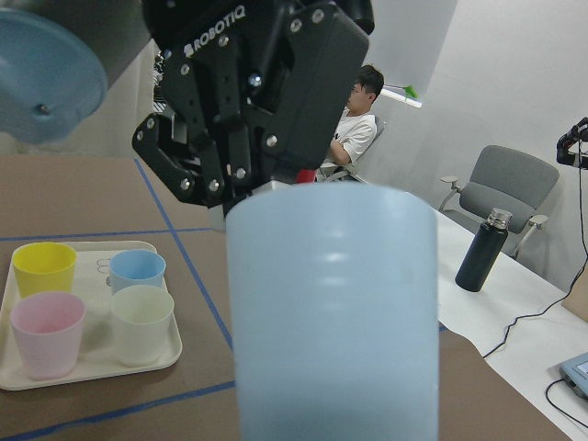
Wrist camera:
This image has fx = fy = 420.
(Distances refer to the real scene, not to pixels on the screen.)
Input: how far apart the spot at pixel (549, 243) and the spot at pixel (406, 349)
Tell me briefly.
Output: 105.0 inches
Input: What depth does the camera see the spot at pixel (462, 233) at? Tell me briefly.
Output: 58.4 inches, roughly.
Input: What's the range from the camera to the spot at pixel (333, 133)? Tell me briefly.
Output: Roughly 7.2 inches from the viewpoint.
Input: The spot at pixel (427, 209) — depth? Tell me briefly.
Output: It's 5.9 inches away.
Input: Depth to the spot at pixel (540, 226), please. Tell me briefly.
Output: Estimated at 89.5 inches.
